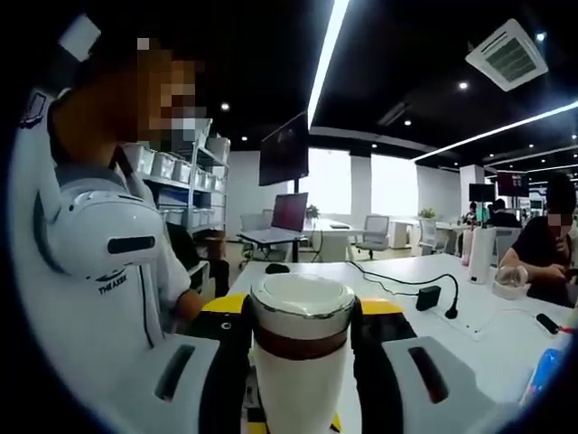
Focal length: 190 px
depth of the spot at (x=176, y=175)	1.73 m
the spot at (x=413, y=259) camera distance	0.93 m
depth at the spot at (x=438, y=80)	1.78 m
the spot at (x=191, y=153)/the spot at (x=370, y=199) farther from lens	The spot at (x=370, y=199)
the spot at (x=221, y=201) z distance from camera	3.55 m
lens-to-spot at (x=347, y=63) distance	2.04 m
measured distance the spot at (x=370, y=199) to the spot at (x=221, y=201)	3.83 m
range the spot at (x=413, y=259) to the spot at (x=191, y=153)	2.68 m
